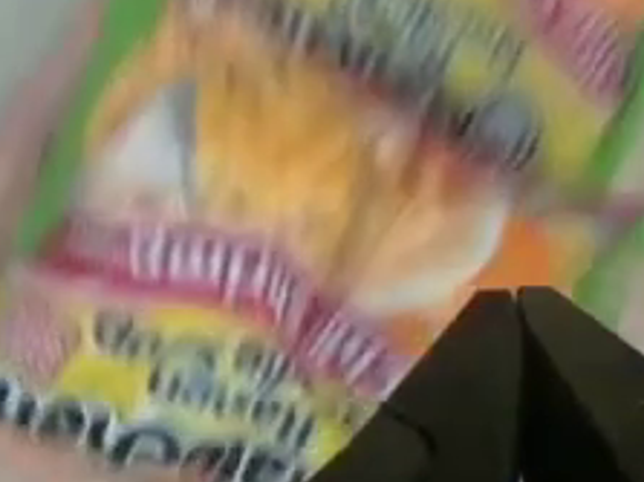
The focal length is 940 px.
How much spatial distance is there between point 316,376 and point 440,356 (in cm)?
11.1

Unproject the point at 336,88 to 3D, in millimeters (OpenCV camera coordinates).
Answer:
(4, -33, 204)

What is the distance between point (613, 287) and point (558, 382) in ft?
0.472

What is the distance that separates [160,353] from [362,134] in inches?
2.42

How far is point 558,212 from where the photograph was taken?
0.211 m

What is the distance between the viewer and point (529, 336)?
90 mm

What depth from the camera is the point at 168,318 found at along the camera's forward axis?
0.626 feet

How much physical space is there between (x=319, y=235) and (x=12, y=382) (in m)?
0.065

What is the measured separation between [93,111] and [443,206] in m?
0.077

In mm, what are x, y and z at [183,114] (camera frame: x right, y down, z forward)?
(-28, -27, 198)

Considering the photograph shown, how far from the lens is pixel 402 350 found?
19.7 centimetres

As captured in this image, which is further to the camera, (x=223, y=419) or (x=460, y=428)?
(x=223, y=419)

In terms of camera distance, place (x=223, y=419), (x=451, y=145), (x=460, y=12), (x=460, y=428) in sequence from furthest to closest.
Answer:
1. (x=460, y=12)
2. (x=451, y=145)
3. (x=223, y=419)
4. (x=460, y=428)

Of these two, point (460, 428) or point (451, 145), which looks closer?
point (460, 428)

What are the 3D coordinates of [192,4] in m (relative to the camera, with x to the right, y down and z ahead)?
(-0.028, -0.052, 0.206)

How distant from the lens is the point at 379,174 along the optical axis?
20.2cm

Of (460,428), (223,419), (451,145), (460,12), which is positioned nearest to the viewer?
(460,428)

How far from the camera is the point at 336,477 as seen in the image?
65 mm

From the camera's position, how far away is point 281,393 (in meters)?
0.193

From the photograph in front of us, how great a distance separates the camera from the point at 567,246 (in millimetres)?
209

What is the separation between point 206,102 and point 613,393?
13.7 cm

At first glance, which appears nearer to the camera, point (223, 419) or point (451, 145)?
point (223, 419)

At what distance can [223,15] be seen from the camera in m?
0.203
